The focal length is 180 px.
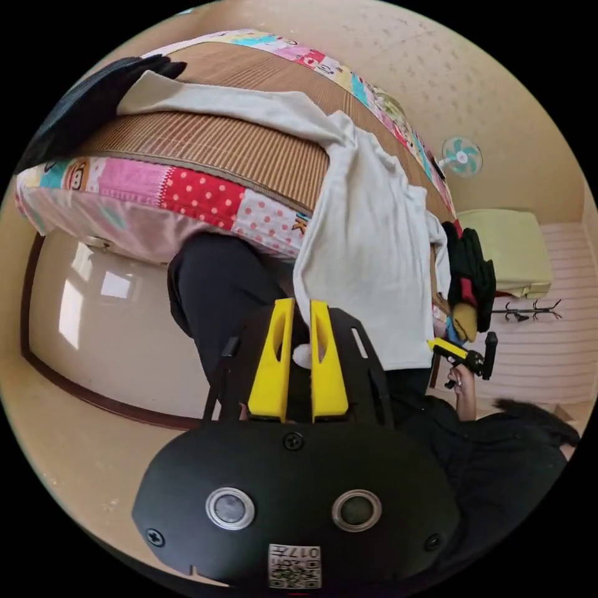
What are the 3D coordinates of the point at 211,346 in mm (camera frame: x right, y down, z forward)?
(-118, 55, 209)

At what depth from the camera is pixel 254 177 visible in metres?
0.214

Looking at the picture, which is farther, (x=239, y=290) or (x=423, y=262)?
(x=423, y=262)

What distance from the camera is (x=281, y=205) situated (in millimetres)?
241

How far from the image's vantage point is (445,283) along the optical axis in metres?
0.603

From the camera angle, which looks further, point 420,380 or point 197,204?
point 420,380

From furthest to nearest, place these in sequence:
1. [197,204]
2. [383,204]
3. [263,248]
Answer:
[383,204]
[263,248]
[197,204]

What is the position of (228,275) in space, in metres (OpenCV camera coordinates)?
(-0.099, -0.039, 0.222)

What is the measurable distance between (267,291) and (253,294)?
0.071 feet

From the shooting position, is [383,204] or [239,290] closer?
[239,290]

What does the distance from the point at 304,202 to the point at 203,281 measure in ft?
0.650

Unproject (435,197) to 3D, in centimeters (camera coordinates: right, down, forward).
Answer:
(79.3, -63.2, 74.3)

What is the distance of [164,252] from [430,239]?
2.765 ft

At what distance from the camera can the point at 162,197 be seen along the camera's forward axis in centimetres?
17.1

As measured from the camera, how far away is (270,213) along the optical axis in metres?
0.239

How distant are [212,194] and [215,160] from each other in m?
0.057

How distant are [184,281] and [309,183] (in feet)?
0.857

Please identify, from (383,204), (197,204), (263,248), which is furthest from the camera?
(383,204)

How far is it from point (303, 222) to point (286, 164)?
0.117m

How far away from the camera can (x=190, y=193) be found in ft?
0.608

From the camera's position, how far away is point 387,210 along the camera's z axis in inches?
15.00

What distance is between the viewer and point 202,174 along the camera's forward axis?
180 millimetres

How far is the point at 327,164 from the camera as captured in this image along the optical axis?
0.296 meters
